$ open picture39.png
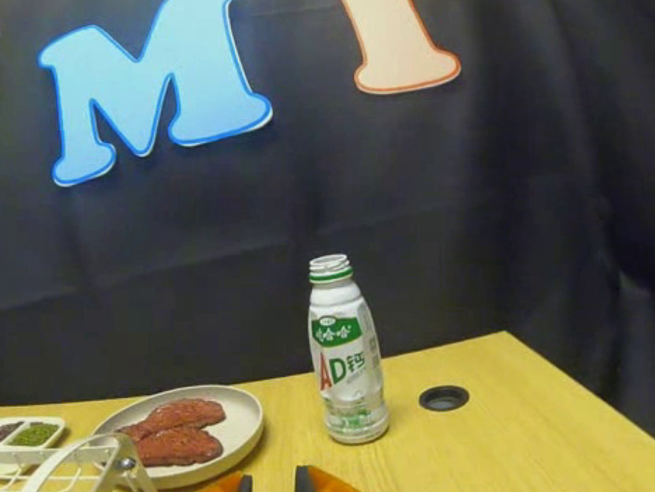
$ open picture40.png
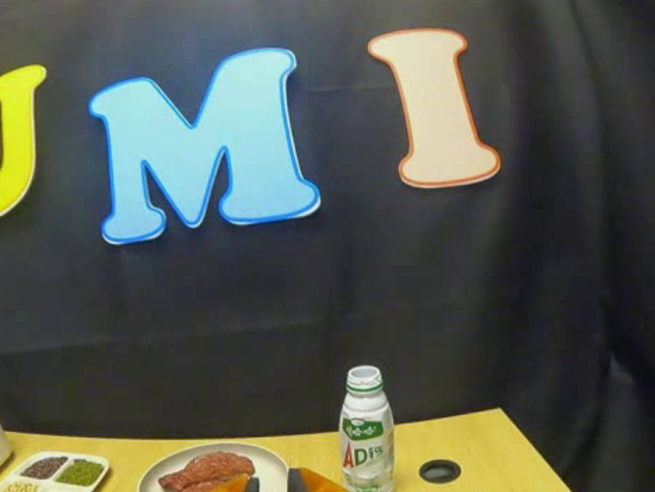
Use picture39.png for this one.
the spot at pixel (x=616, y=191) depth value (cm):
64.4
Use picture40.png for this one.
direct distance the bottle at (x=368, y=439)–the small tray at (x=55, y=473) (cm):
47.2
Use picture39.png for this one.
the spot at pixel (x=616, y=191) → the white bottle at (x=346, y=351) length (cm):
56.9
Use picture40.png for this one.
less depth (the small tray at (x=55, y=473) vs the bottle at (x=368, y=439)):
bottle
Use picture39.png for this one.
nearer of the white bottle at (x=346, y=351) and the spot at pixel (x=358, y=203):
white bottle at (x=346, y=351)
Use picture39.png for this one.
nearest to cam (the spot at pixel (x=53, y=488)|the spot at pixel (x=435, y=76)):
spot at pixel (x=53, y=488)
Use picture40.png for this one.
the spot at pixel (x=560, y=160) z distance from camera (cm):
69.5
